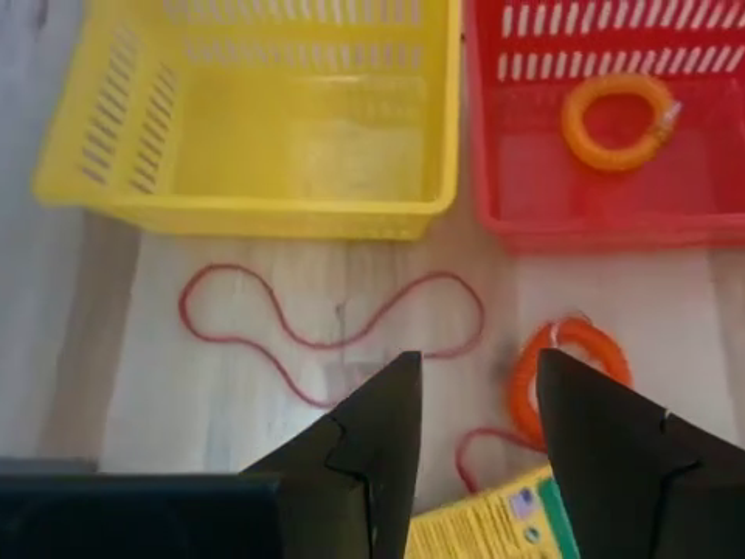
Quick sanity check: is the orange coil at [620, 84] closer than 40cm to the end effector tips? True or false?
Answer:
True.
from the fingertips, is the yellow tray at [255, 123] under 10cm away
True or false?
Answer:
False.
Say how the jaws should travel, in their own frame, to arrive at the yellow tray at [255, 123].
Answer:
Left: 10.2cm, up: 4.6cm, forward: 16.5cm.
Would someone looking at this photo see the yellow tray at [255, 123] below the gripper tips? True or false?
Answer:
False.
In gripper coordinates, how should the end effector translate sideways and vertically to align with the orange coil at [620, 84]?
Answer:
Right: 7.6cm, up: 6.3cm.
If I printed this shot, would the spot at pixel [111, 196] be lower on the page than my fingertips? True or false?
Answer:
False.
